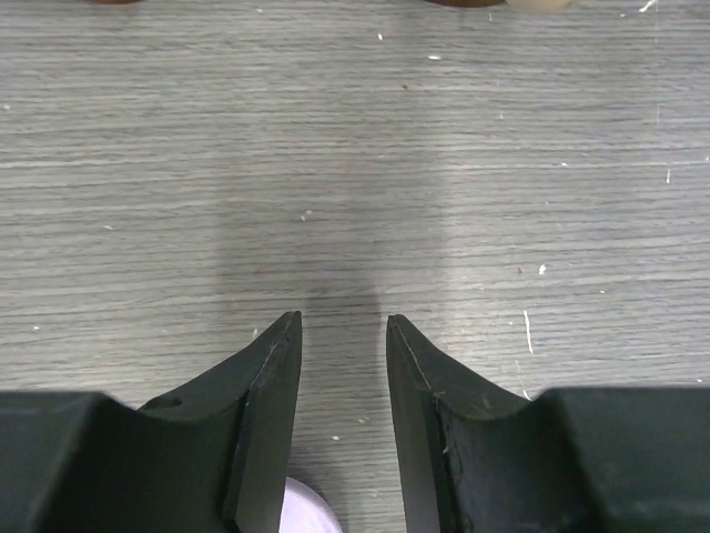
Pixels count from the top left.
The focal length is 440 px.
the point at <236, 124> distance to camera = 0.160 metres.
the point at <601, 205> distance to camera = 0.169 metres.
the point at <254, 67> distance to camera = 0.159 metres.
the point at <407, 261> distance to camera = 0.166 metres.
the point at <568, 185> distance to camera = 0.168 metres.
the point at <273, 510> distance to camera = 0.095 metres.
